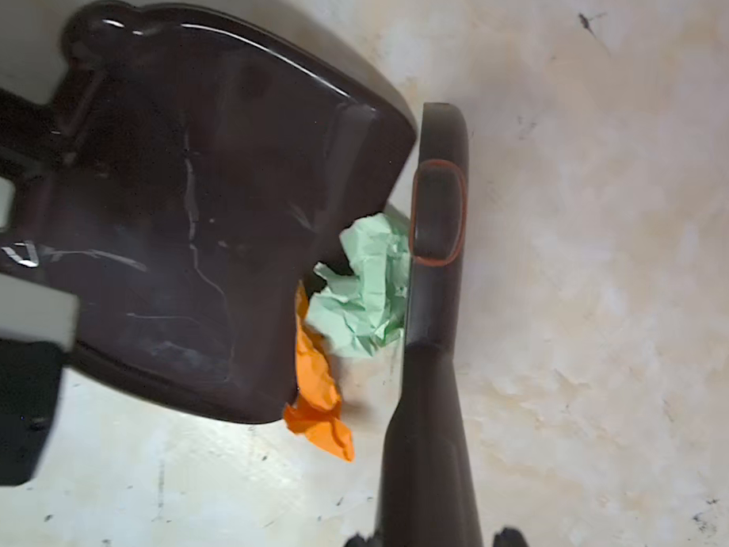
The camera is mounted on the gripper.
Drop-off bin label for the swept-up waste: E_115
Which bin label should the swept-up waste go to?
E_115
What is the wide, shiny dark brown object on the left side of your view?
A dustpan
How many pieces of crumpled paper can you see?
Two
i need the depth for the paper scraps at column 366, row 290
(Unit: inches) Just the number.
10.8
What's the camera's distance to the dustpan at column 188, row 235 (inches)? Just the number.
10.3
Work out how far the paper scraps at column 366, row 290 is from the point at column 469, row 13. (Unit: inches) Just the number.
5.5
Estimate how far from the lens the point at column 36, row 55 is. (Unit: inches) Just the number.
9.6
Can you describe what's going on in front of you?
A dark brown dustpan lies on a pale, mottled surface, with crumpled green and orange paper at its front edge. A dark brown tool with a long handle is right beside the green paper, on the side away from the dustpan. Parts of a gripper show at the left edge.
